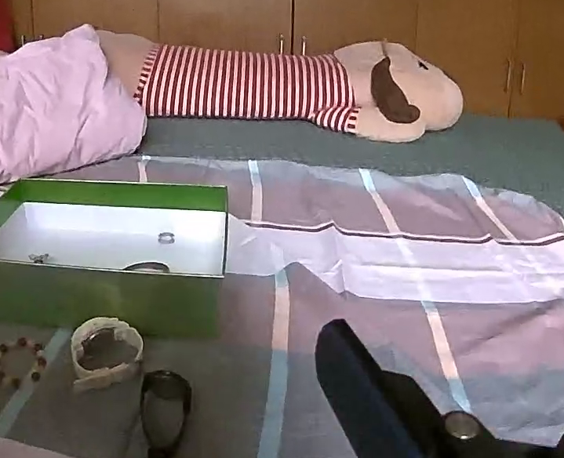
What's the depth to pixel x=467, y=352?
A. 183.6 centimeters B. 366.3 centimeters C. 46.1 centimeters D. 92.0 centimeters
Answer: C. 46.1 centimeters
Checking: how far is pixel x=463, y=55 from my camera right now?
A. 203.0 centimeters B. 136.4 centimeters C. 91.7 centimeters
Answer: B. 136.4 centimeters
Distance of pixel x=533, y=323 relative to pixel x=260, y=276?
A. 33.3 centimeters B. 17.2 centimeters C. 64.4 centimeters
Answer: A. 33.3 centimeters
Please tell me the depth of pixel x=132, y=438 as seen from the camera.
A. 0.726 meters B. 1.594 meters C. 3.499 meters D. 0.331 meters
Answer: D. 0.331 meters
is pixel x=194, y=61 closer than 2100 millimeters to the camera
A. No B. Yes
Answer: B. Yes
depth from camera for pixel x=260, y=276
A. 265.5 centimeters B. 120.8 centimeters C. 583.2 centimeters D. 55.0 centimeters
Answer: D. 55.0 centimeters
